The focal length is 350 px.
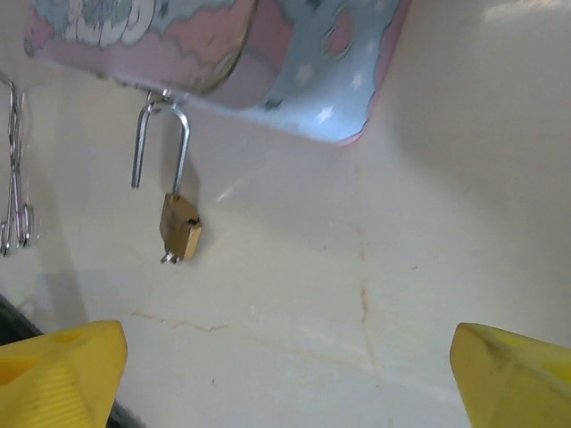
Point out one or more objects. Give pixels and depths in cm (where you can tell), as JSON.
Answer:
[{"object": "wire clip", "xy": [15, 178]}, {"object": "shackle", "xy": [185, 147], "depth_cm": 18.7}]

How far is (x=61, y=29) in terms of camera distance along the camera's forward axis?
153 millimetres

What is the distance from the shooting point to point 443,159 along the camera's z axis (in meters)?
0.12

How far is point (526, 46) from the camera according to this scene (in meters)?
0.11

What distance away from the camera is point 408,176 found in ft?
0.42

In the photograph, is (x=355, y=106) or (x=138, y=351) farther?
(x=138, y=351)

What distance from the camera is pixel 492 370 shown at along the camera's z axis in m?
0.08

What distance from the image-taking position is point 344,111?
125 millimetres

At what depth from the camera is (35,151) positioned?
38.2 centimetres

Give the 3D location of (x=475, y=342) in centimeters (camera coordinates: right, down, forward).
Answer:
(4.6, 3.1, 8.4)

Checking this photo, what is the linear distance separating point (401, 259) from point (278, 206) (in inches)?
2.43

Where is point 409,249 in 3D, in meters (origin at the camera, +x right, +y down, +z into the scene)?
(0.045, 0.013, 0.126)

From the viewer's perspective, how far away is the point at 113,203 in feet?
0.87

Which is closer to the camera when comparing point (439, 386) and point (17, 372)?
point (17, 372)

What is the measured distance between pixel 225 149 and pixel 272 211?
0.05 meters

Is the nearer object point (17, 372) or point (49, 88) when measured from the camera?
point (17, 372)

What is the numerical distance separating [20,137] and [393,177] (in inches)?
18.19

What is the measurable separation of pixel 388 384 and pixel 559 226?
3.04 inches
